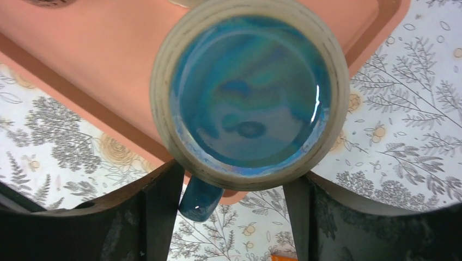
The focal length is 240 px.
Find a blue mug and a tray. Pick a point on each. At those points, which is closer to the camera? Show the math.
Blue mug: at (250, 88), depth ~ 9.9 cm
Tray: at (80, 47), depth ~ 19.8 cm
Depths: 9.9 < 19.8
Closer: blue mug
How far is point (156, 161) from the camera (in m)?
0.199
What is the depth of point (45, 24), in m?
0.194
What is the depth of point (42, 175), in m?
0.240
